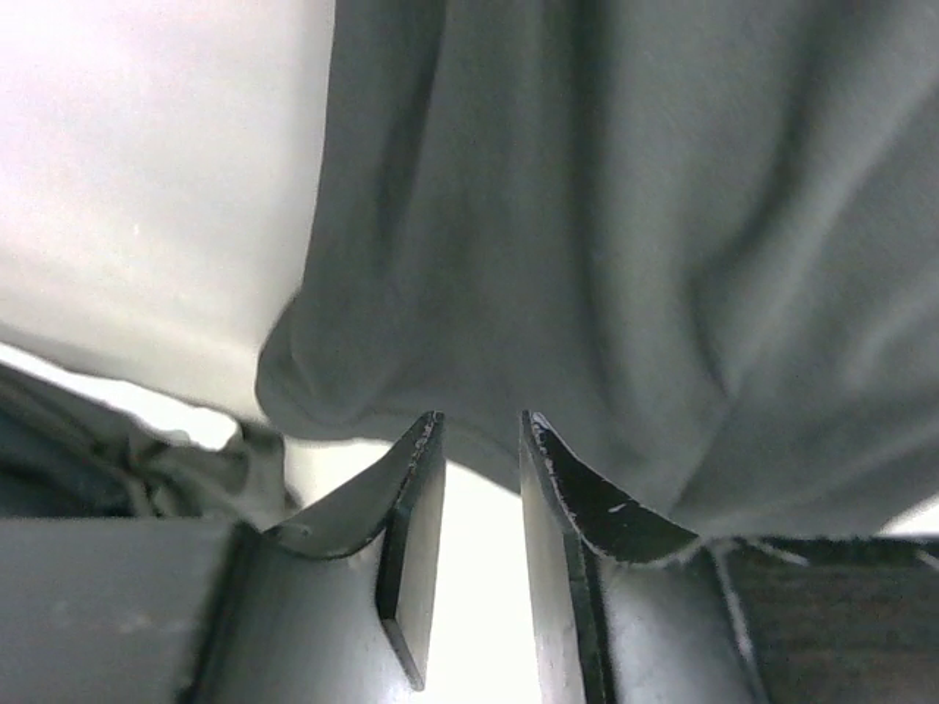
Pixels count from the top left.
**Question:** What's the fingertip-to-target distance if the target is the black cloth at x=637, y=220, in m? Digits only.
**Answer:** 0.064

